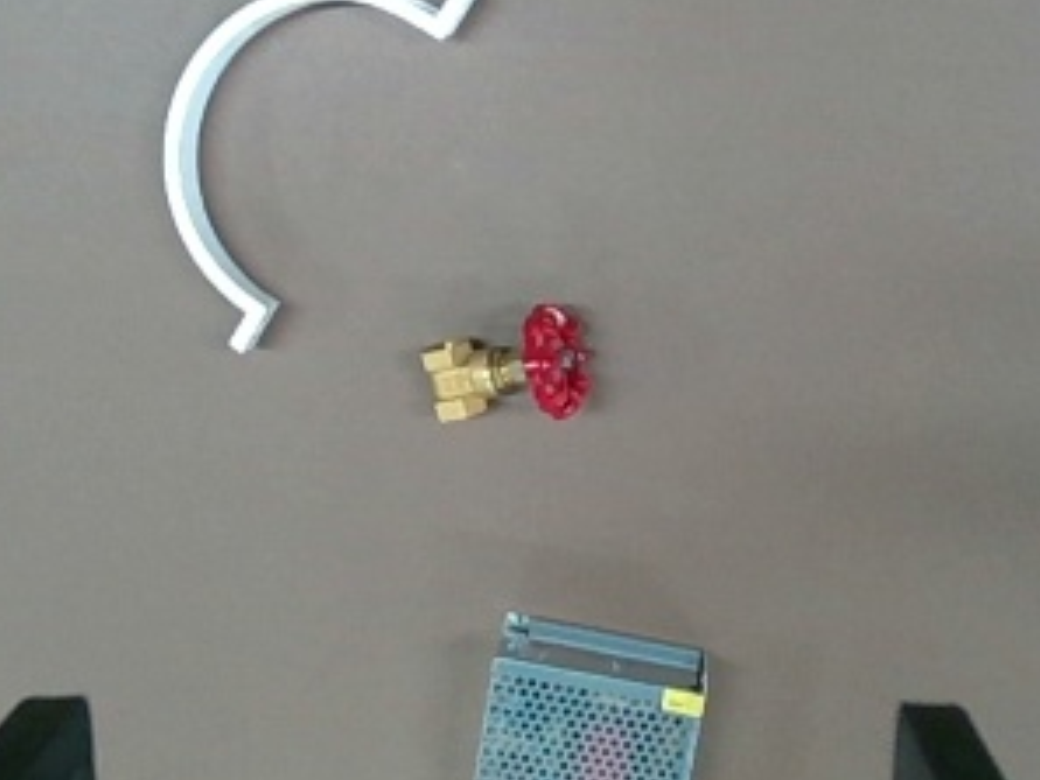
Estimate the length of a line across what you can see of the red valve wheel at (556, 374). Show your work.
Real span ≈ 5.0 cm
Edges: (556, 306), (556, 417)
Apparent span = 417 − 306 = 111 px
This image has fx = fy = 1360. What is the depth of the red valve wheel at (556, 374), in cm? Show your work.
Depth = focal length × real span / apparent span = 1360 × 5.0 / 111 = 61.3 cm
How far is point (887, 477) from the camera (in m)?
0.637
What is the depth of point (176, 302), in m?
0.655
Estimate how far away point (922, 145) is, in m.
0.617
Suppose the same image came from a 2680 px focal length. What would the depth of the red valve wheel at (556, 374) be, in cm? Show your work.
Depth = focal length × real span / apparent span = 2680 × 5.0 / 111 = 120.7 cm
